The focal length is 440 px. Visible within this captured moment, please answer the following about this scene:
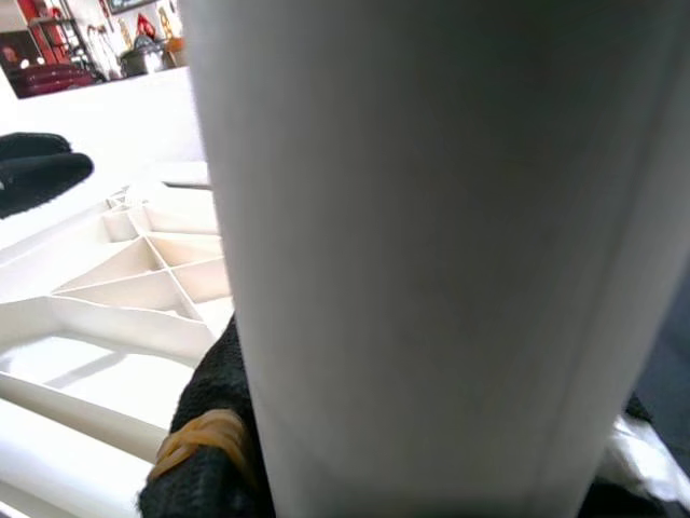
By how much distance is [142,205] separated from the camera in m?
0.51

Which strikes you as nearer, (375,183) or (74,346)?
(375,183)

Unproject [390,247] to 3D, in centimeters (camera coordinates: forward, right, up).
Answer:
(4.5, 0.5, 0.1)

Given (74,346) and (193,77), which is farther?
(74,346)

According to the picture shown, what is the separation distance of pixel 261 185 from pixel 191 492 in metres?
0.04

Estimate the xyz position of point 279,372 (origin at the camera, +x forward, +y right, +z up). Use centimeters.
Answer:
(5.8, -0.8, -1.6)

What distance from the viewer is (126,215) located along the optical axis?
19.91 inches

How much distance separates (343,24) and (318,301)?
1.12 inches

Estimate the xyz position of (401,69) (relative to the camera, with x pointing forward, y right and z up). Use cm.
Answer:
(3.9, 0.5, 1.6)

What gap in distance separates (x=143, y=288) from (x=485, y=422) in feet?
1.11

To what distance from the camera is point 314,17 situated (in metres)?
0.04

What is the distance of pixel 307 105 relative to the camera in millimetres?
42

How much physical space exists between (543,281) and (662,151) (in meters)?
0.02

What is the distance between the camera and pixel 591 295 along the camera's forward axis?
0.154 feet

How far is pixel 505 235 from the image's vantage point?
0.141 feet

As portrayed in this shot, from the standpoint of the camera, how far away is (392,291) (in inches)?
1.85

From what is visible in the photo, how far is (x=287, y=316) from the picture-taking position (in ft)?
0.18

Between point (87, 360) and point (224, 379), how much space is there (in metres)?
0.28

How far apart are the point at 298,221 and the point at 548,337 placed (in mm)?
30

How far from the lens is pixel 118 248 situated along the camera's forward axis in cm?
47.6
